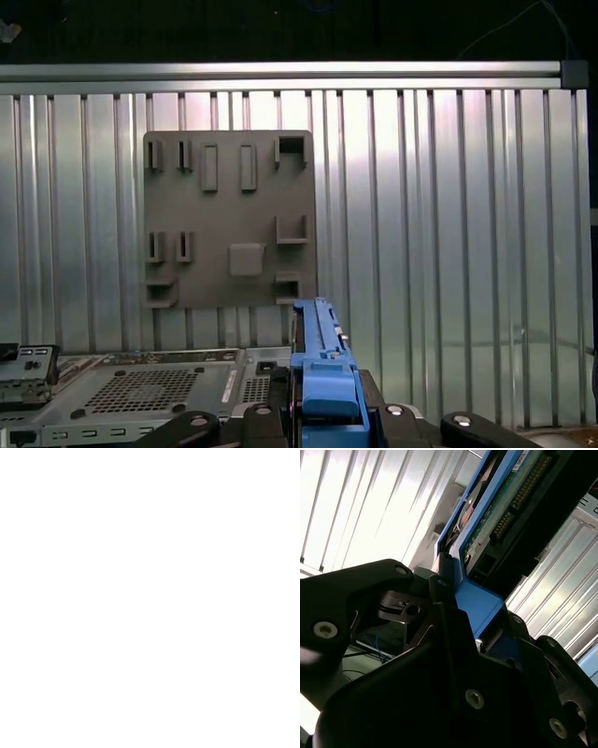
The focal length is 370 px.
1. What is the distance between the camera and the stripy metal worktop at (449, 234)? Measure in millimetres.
Close to 481 millimetres.
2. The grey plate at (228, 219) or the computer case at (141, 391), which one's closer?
The computer case, by the look of it.
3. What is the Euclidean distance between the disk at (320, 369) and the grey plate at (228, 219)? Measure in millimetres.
Somewhere around 344 millimetres.
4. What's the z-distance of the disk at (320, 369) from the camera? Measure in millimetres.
Its depth is about 126 millimetres.
